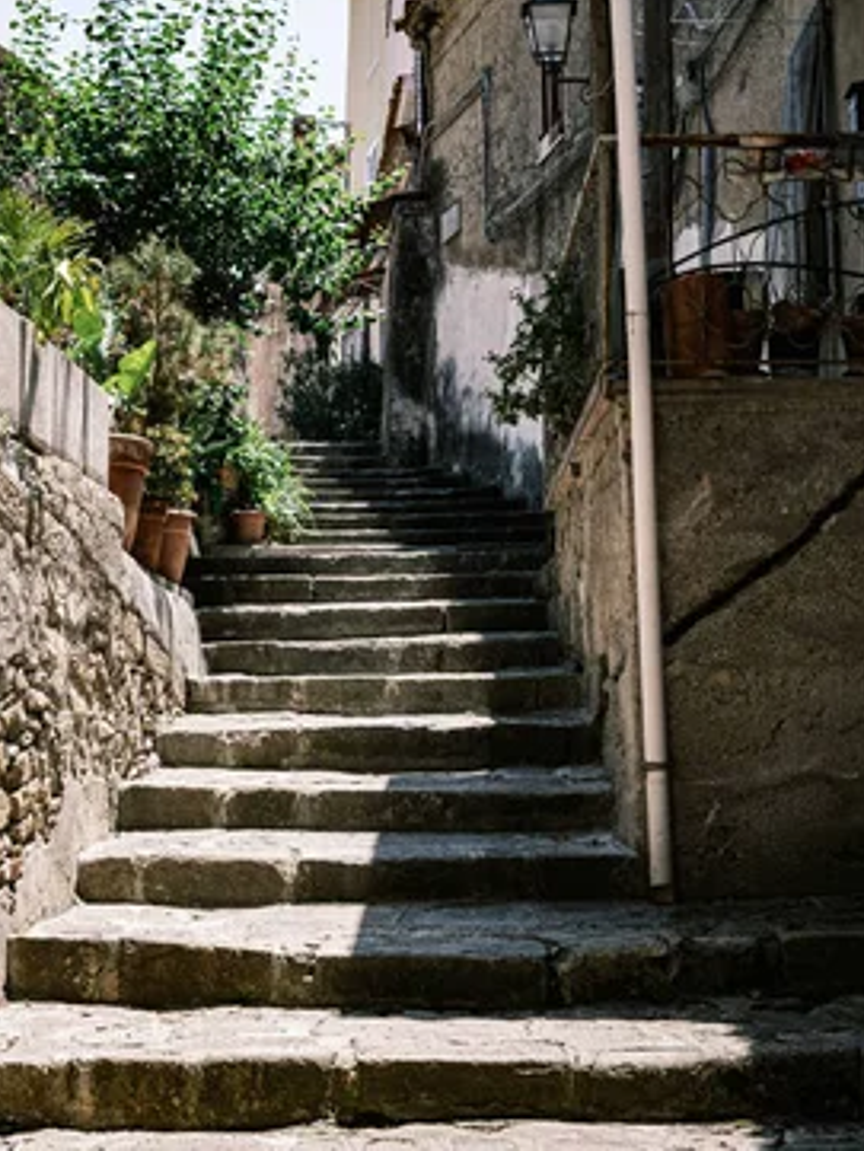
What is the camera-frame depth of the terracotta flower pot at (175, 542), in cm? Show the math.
Edges: (181, 509), (174, 585)
True span across the line of sight ≈ 35.8 cm
Span in pixels = √((181 − 174)² + (585 − 509)²) = 76 px
Focal length ≈ 1770 px
Distance = focal length × true span ÷ span in pixels = 1770 × 35.8 ÷ 76 = 833.8 cm
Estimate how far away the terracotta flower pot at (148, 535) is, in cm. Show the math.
Edges: (155, 499), (146, 570)
True span across the line of sight ≈ 32.6 cm
Span in pixels = √((155 − 146)² + (570 − 499)²) = 72 px
Distance = focal length × true span ÷ span in pixels = 1770 × 32.6 ÷ 72 = 801.4 cm
